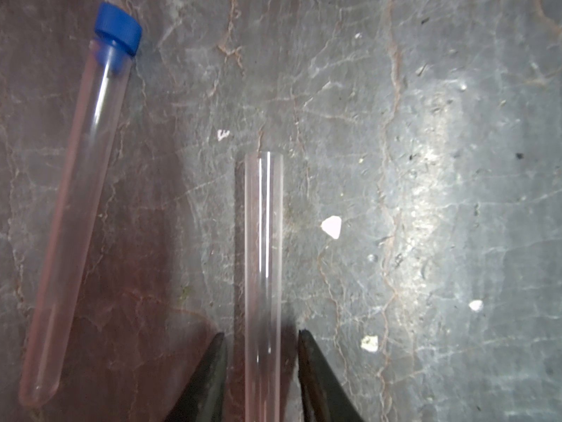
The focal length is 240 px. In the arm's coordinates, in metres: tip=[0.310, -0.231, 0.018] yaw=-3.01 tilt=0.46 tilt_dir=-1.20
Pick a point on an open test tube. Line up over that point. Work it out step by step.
Open test tube: at (262, 255)
Going straight down, the gripper lands at: (266, 333)
Error right in the image ≈ -0.002 m
Error up in the image ≈ 0.033 m
Image right, in the arm's axes = (cos(yaw), sin(yaw)) = (cos(-3.01), sin(-3.01)) = (-0.991, -0.131)
Image up, in the arm's axes = (-sin(yaw), cos(yaw)) = (0.131, -0.991)
Move = error right * image right + error up * image up = -0.002 * (-0.991, -0.131) + 0.033 * (0.131, -0.991) = (0.006, -0.032) m
Goal = tip + move = (0.310, -0.231) + (0.006, -0.032) = (0.316, -0.263) m
Length of the move = sqrt(0.006^2 + (-0.032)^2) = 0.033 m
Lined up to begin with (within 0.02 m)? 0.033 >= 0.02, so no
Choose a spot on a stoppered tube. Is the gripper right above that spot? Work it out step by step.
Stoppered tube: at (74, 218)
Going straight down, the gripper lands at: (266, 333)
Error right in the image ≈ -0.091 m
Error up in the image ≈ 0.047 m
Image right, in the arm's axes = (cos(yaw), sin(yaw)) = (cos(-3.01), sin(-3.01)) = (-0.991, -0.131)
Image up, in the arm's axes = (-sin(yaw), cos(yaw)) = (0.131, -0.991)
Move = error right * image right + error up * image up = -0.091 * (-0.991, -0.131) + 0.047 * (0.131, -0.991) = (0.096, -0.035) m
Goal = tip + move = (0.310, -0.231) + (0.096, -0.035) = (0.406, -0.266) m
Length of the move = sqrt(0.096^2 + (-0.035)^2) = 0.102 m
Lined up (within 0.02 m)? 0.102 >= 0.02, so no
